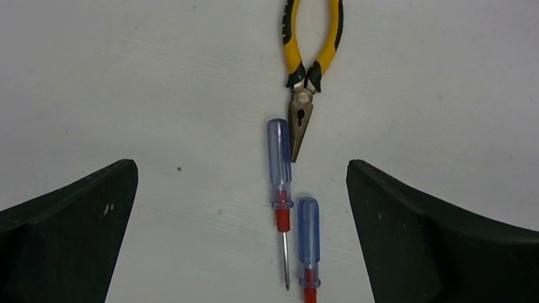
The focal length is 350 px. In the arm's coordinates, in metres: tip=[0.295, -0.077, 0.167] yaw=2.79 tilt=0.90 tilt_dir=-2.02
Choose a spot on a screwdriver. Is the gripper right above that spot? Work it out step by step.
Screwdriver: at (279, 133)
Going straight down, the gripper lands at: (225, 147)
Gap right in the image ≈ 0.047 m
Gap up in the image ≈ 0.013 m
Image right, in the arm's axes = (cos(yaw), sin(yaw)) = (cos(2.79), sin(2.79)) = (-0.939, 0.344)
Image up, in the arm's axes = (-sin(yaw), cos(yaw)) = (-0.344, -0.939)
Move = gap right · image right + gap up · image up = 0.047 · (-0.939, 0.344) + 0.013 · (-0.344, -0.939) = (-0.049, 0.004) m
New position = tip + move = (0.295, -0.077) + (-0.049, 0.004) = (0.246, -0.073) m
Distance to move = √((-0.049)² + 0.004²) = 0.049 m
Lined up (within 0.02 m)? 0.049 ≥ 0.02, so no
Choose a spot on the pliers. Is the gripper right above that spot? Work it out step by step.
Pliers: at (304, 83)
Going straight down, the gripper lands at: (225, 147)
Gap right in the image ≈ 0.072 m
Gap up in the image ≈ 0.057 m
Image right, in the arm's axes = (cos(yaw), sin(yaw)) = (cos(2.79), sin(2.79)) = (-0.939, 0.344)
Image up, in the arm's axes = (-sin(yaw), cos(yaw)) = (-0.344, -0.939)
Move = gap right · image right + gap up · image up = 0.072 · (-0.939, 0.344) + 0.057 · (-0.344, -0.939) = (-0.087, -0.029) m
New position = tip + move = (0.295, -0.077) + (-0.087, -0.029) = (0.208, -0.106) m
Distance to move = √((-0.087)² + (-0.029)²) = 0.092 m
Lined up (within 0.02 m)? 0.092 ≥ 0.02, so no
